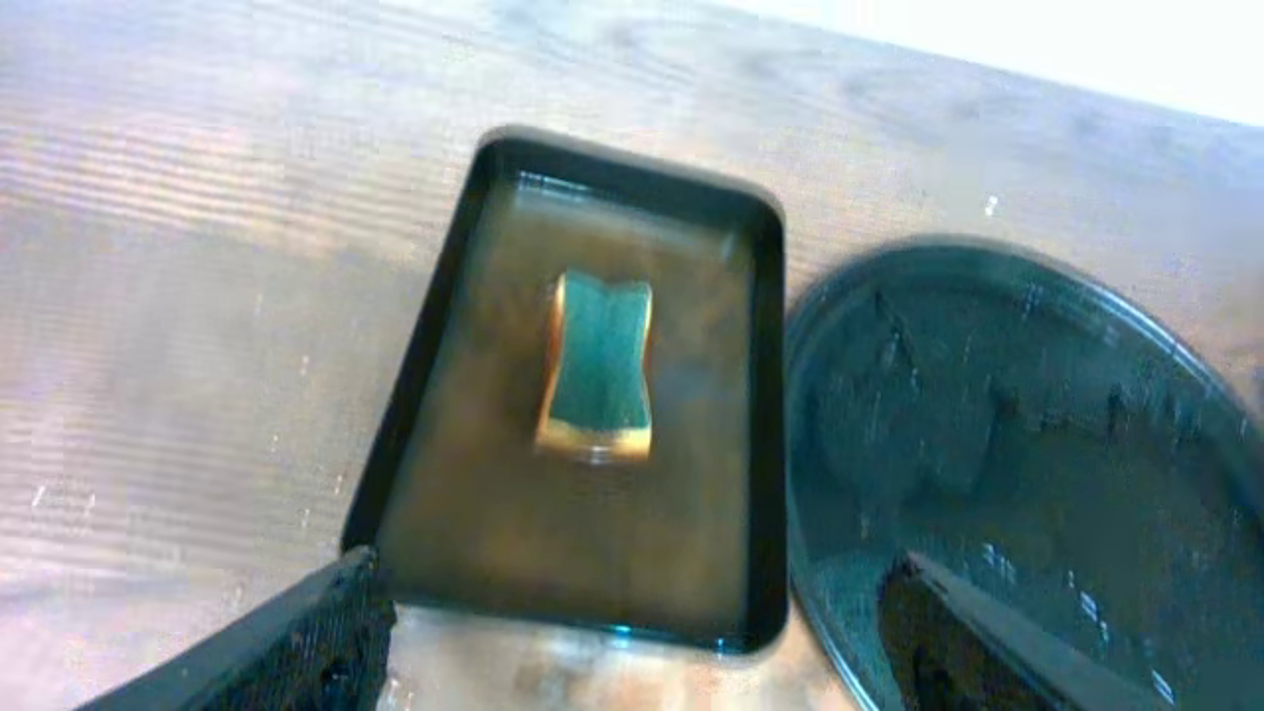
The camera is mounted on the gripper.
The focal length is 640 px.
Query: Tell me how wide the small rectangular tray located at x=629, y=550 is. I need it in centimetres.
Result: 19.4 centimetres
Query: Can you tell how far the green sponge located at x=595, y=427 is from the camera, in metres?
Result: 0.305 metres
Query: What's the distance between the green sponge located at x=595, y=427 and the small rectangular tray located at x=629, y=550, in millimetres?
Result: 61 millimetres
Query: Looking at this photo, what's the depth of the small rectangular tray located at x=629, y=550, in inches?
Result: 12.1 inches
